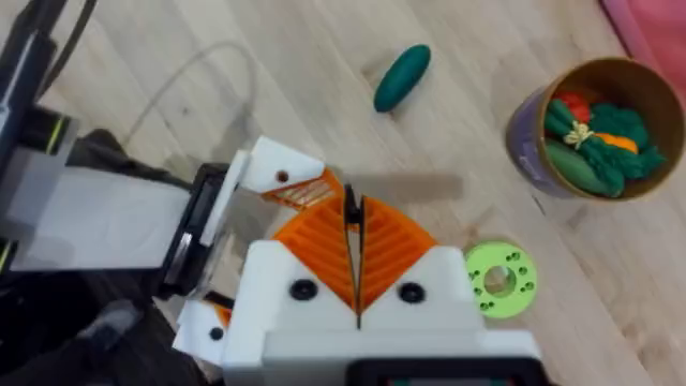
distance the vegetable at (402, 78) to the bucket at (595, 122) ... 205 millimetres
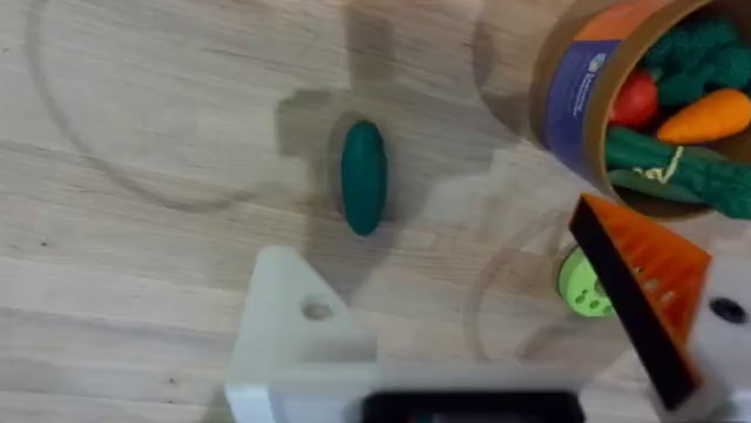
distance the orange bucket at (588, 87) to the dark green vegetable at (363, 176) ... 154 millimetres
